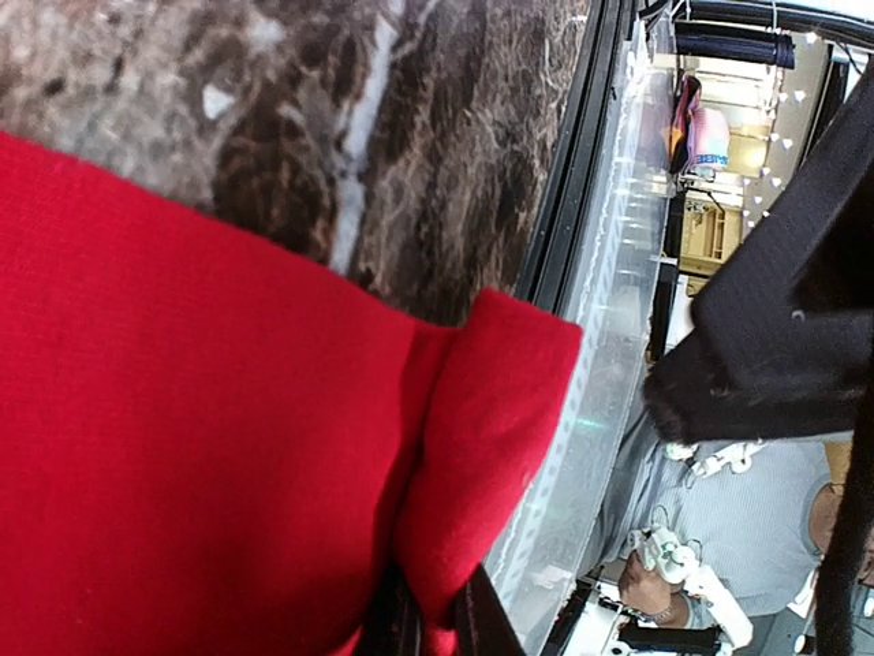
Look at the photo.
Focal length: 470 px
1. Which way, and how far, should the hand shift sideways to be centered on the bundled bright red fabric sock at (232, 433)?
left 2.4 cm
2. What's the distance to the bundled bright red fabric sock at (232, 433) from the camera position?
5.0 cm
